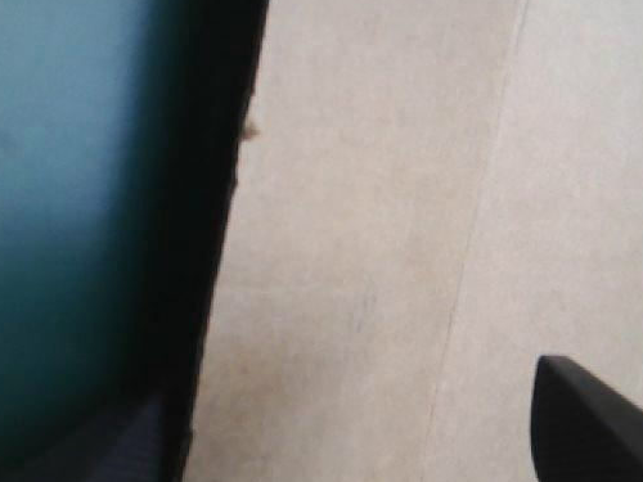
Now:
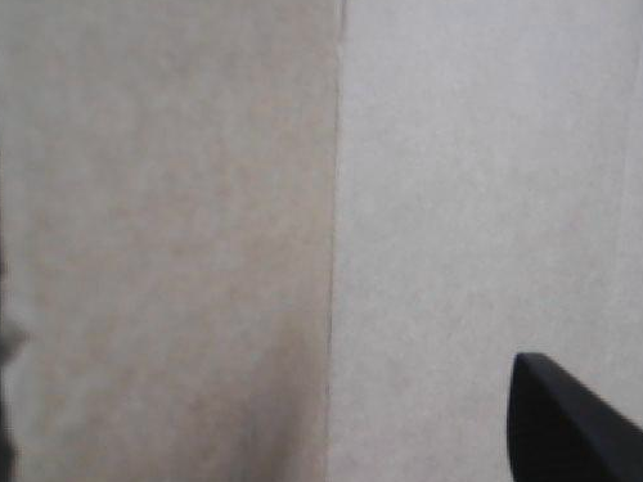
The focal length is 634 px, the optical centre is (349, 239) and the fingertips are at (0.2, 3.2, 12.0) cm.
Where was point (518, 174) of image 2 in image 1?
[601, 201]
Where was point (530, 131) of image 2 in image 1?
[615, 167]
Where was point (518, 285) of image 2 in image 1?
[586, 296]
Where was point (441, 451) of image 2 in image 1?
[509, 418]
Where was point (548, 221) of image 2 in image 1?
[615, 247]
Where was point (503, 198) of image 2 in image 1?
[589, 216]
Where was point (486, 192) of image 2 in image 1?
[578, 209]
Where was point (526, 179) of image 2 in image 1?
[606, 206]
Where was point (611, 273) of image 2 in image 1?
out of view
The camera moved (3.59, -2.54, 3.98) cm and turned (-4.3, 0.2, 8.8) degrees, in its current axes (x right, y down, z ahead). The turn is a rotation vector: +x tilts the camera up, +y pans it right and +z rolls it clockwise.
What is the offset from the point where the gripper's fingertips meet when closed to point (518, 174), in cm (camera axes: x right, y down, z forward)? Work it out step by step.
Same point in image 1: (601, 201)
Lens distortion: small
Corrected for the turn = (601, 201) rotated by (4.3, -0.2, -8.8) degrees = (588, 115)
Disparity in x = 588 - 518 = 70 px
Pixels from centre = 588 - 349 = 239 px
Depth = (focal length * move right - pixels from centre * move ahead) / disparity = (634 * 3.59 - 239 * 3.98) / 70 = (2276.06 - 951.22) / 70 = 1324.84 / 70 = 18.9 cm
Right of the camera = (x - centre x) * depth / focal length = (518 - 349) * 18.9 / 634 = 5.0 cm
Down from the camera = (y - centre y) * depth / focal length = (174 - 239) * 18.9 / 634 = -1.9 cm
From the fingertips = (right, down, depth) - fingertips = (5.0, -1.9, 18.9) - (0.2, 3.2, 12.0) = (4.8, -5.1, 6.9) cm
If I closed now, would that point be between the fingertips? no
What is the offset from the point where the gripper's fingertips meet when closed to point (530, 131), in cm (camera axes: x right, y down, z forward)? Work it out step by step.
Same point in image 1: (615, 167)
Lens distortion: small
Corrected for the turn = (615, 167) rotated by (4.3, -0.2, -8.8) degrees = (598, 78)
Disparity in x = 598 - 530 = 68 px
Pixels from centre = 598 - 349 = 249 px
Depth = (focal length * move right - pixels from centre * move ahead) / disparity = (634 * 3.59 - 249 * 3.98) / 68 = (2276.06 - 991.02) / 68 = 1285.04 / 68 = 18.9 cm
Right of the camera = (x - centre x) * depth / focal length = (530 - 349) * 18.9 / 634 = 5.4 cm
Down from the camera = (y - centre y) * depth / focal length = (131 - 239) * 18.9 / 634 = -3.2 cm
From the fingertips = (right, down, depth) - fingertips = (5.4, -3.2, 18.9) - (0.2, 3.2, 12.0) = (5.2, -6.4, 6.9) cm
If I closed now, would that point be between the fingertips? no
